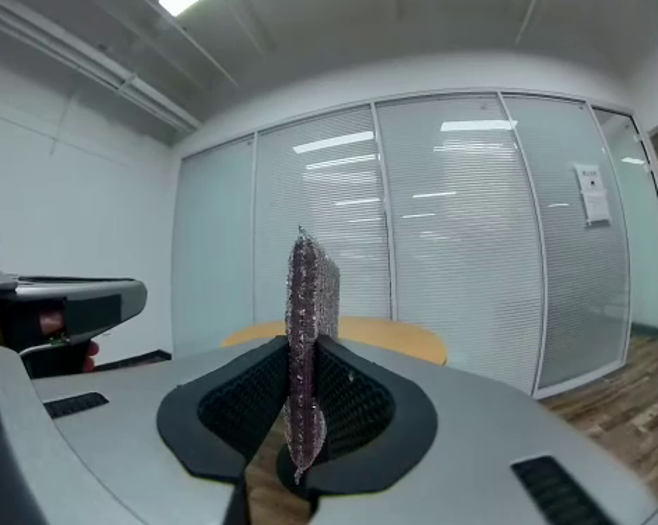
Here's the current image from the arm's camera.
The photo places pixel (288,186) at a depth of 153 centimeters.
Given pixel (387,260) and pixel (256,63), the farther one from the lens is pixel (256,63).
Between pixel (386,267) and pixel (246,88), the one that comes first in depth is pixel (386,267).
